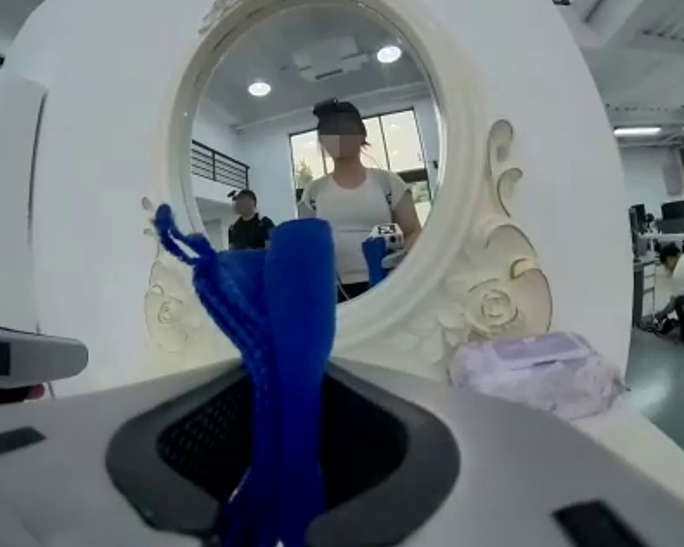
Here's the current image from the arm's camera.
Input: I'd like the distance from the camera to the surface at (186, 170).
A: 0.21 meters
B: 0.11 meters
C: 0.40 meters
Output: C
Input: I'd like the distance from the camera to the surface at (260, 326).
A: 0.13 meters
B: 0.09 meters
Output: B
Input: I'd like the distance from the camera to the surface at (516, 151).
A: 0.28 meters
B: 0.13 meters
Output: A
Input: I'd like the distance from the camera to the surface at (264, 405).
A: 0.30 meters
B: 0.09 meters
C: 0.20 meters
D: 0.13 meters
Output: B
Input: I'd like the distance from the camera to the surface at (271, 431).
A: 0.15 meters
B: 0.05 meters
C: 0.25 meters
D: 0.09 meters
Output: D
Input: I'd like the distance from the camera to the surface at (475, 374).
A: 0.24 meters
B: 0.14 meters
Output: A
Input: Is the surface at (355, 321) at less than 0.21 meters from the camera?
A: Yes
B: No
Output: B
Input: Distance, the surface at (260, 326) to the surface at (264, 405)?
A: 0.05 meters
B: 0.03 meters
Output: B
